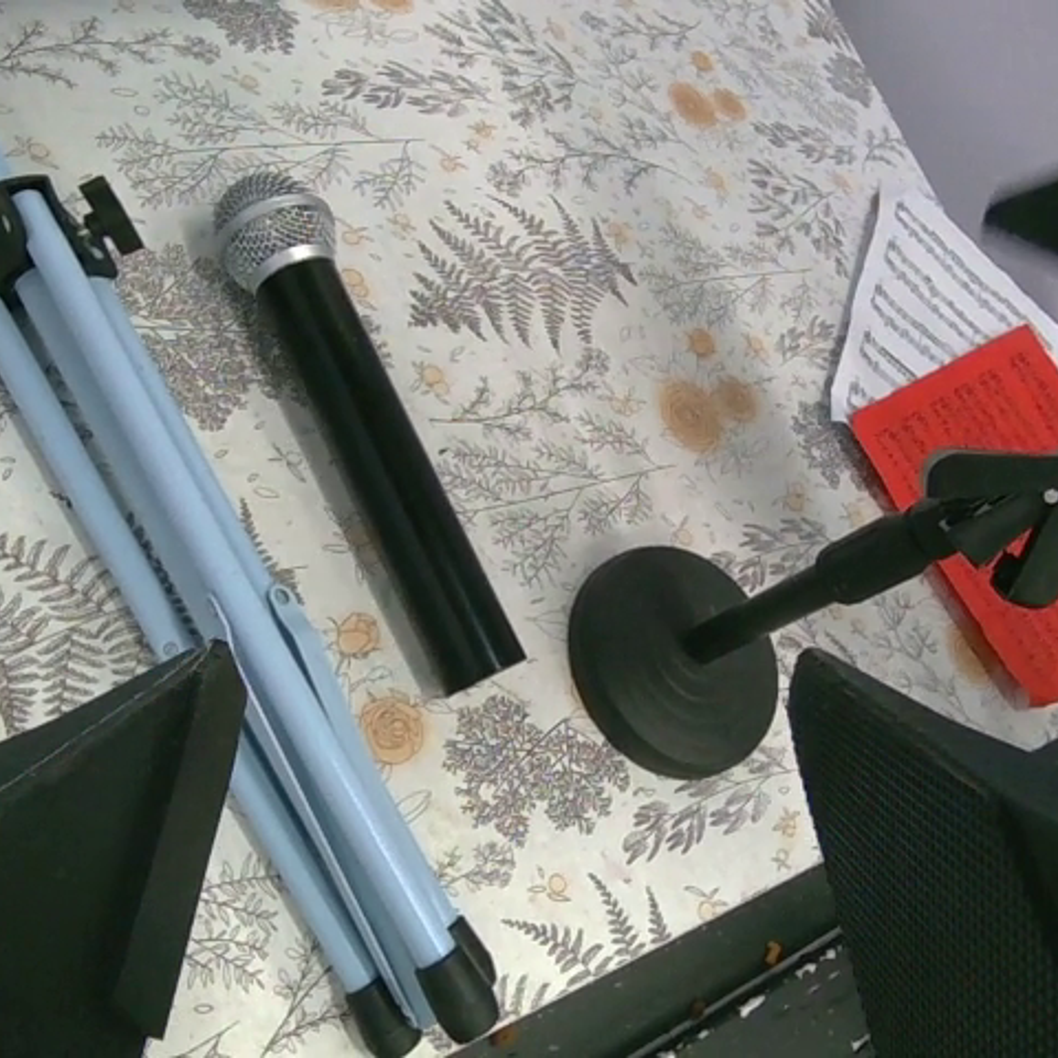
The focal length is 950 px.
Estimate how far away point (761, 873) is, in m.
0.422
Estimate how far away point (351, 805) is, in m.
0.298
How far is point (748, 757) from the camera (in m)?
0.444
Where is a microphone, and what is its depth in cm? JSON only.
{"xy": [274, 225], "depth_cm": 37.8}
